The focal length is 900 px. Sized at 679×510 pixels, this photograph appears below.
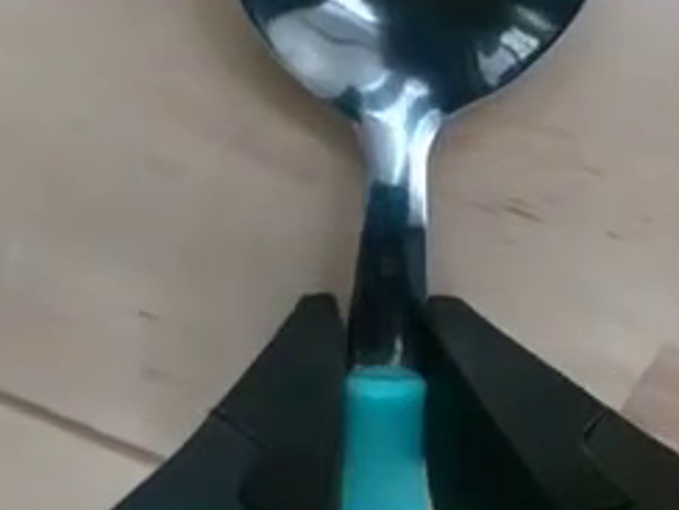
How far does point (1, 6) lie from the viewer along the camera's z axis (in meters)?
0.096

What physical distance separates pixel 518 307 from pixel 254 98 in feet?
0.129

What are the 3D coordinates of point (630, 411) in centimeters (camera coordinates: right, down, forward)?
(3.5, 1.9, 11.2)

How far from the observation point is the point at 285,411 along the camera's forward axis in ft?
0.249

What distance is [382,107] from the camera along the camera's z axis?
0.304ft

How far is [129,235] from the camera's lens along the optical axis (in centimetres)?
10.5

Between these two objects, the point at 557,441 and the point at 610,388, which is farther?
the point at 610,388

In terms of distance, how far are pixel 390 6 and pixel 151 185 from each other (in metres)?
0.034

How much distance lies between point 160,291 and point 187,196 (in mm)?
13

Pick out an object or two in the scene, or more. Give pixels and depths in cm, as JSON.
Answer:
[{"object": "teal handle", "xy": [382, 505], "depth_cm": 9.8}]

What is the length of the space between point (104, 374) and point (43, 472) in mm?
17

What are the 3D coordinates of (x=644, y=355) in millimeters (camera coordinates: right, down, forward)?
(36, 12, 110)

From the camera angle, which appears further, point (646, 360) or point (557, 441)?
point (646, 360)

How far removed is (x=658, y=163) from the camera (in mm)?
101

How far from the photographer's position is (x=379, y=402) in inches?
3.78

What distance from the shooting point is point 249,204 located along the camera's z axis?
0.104 m

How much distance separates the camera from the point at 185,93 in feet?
0.324
